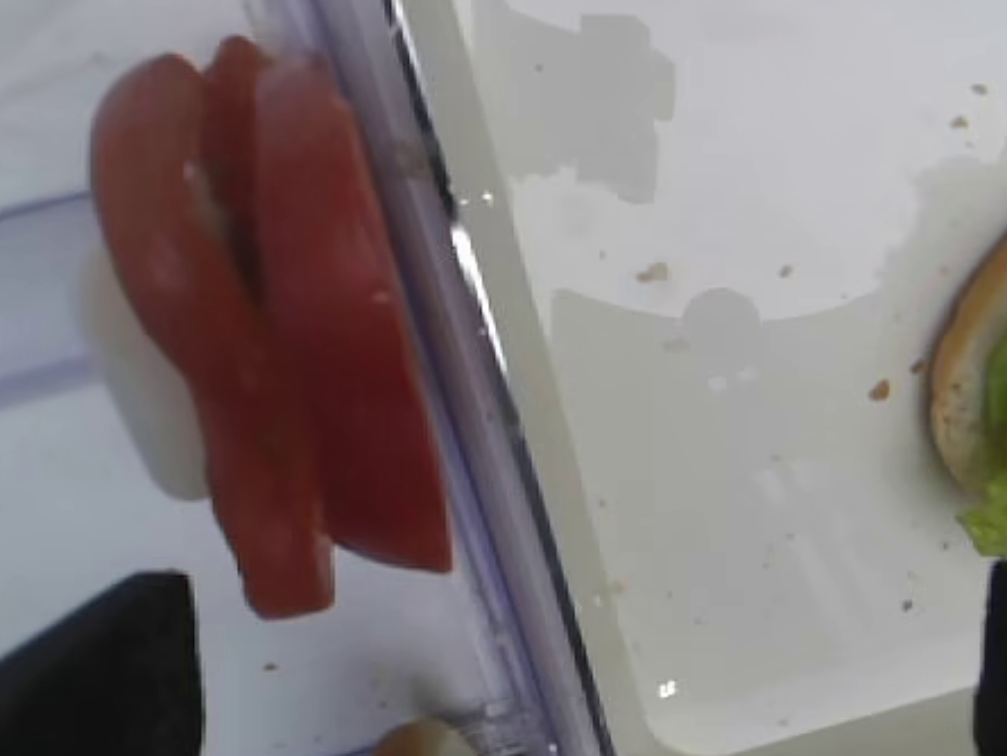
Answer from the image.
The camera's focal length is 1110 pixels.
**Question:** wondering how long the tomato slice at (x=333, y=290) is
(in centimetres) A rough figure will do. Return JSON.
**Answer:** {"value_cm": 7}

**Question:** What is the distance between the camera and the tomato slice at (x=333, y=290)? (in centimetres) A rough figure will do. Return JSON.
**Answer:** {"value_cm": 14}

